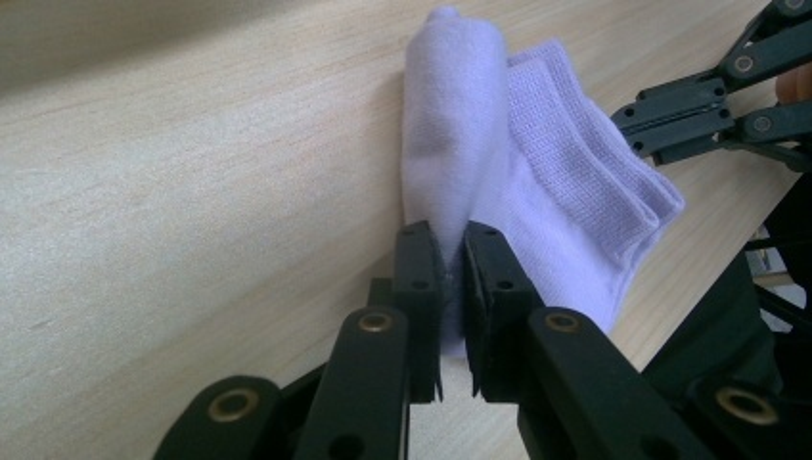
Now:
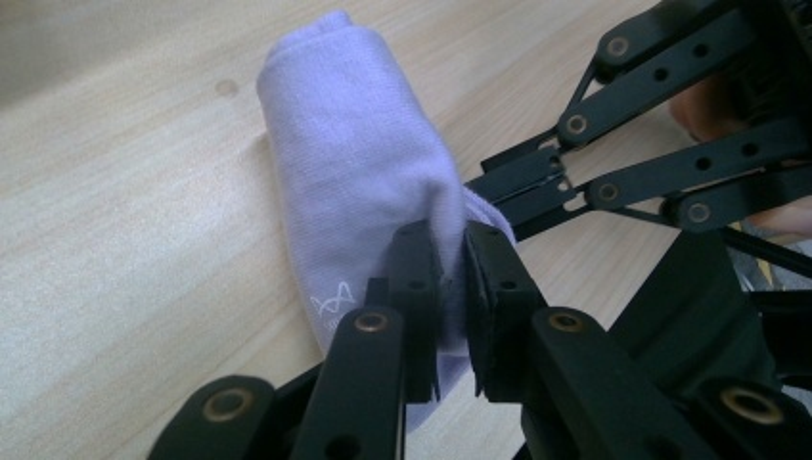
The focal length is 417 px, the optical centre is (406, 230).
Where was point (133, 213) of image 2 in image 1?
[326, 143]
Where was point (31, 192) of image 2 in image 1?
[249, 108]
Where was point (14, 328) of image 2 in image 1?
[228, 229]
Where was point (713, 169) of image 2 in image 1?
out of view
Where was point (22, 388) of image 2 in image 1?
[230, 284]
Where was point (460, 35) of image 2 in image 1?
[590, 33]
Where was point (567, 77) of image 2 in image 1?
hidden
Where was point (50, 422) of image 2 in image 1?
[250, 319]
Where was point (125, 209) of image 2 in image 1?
[320, 138]
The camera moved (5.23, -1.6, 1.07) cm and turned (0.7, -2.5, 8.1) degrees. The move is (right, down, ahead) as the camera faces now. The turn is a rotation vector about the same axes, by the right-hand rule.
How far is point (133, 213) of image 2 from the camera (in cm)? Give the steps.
Match in image 1: (326, 143)
Lens distortion: small
Corrected for the turn = (326, 143) rotated by (-0.7, 2.5, -8.1) degrees = (334, 160)
Parallax in x = 334 - 133 = 201 px
Pixels from centre = 334 - 406 = -72 px
Depth = (focal length · move right - pixels from centre · move ahead) / parallax = (417 · 5.23 - (-72) · 1.07) / 201 = (2180.91 - (-77.04)) / 201 = 2257.95 / 201 = 11.2 cm
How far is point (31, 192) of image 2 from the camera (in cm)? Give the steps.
Match in image 1: (249, 108)
Lens distortion: small
Corrected for the turn = (249, 108) rotated by (-0.7, 2.5, -8.1) degrees = (255, 137)
Parallax in x = 255 - 31 = 224 px
Pixels from centre = 255 - 406 = -151 px
Depth = (focal length · move right - pixels from centre · move ahead) / parallax = (417 · 5.23 - (-151) · 1.07) / 224 = (2180.91 - (-161.57)) / 224 = 2342.48 / 224 = 10.5 cm
